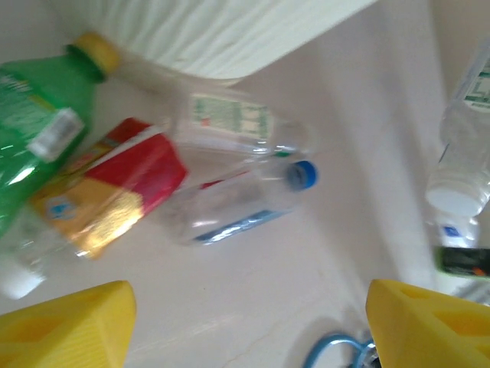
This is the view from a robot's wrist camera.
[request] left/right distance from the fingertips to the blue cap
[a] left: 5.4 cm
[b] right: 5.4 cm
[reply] b
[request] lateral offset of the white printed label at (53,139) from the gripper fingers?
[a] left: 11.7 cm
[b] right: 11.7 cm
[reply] a
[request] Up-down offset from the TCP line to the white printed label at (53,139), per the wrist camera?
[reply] Up: 1.8 cm.
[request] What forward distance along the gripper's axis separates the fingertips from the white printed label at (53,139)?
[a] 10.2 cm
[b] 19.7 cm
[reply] a
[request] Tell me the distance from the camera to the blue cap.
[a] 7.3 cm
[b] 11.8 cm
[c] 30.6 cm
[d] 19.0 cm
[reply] c
